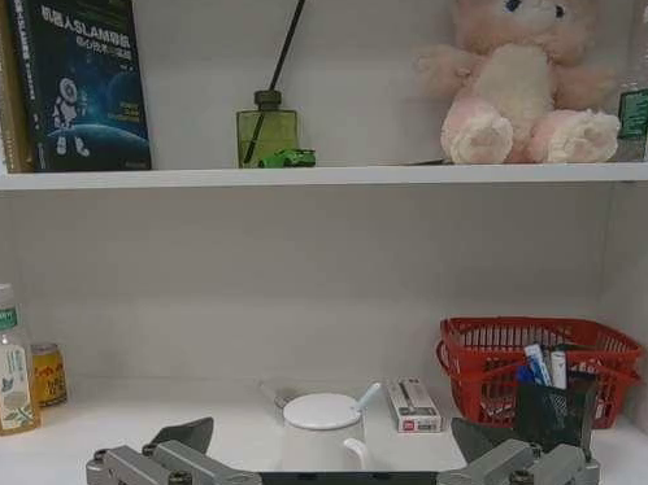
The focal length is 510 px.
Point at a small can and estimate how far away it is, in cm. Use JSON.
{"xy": [48, 375], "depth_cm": 76.6}
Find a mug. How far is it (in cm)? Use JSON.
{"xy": [324, 435], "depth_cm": 50.6}
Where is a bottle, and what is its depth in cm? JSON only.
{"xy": [3, 361], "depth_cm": 67.3}
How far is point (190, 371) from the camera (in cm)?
89.6
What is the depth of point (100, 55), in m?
0.706
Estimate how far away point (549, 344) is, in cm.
81.5
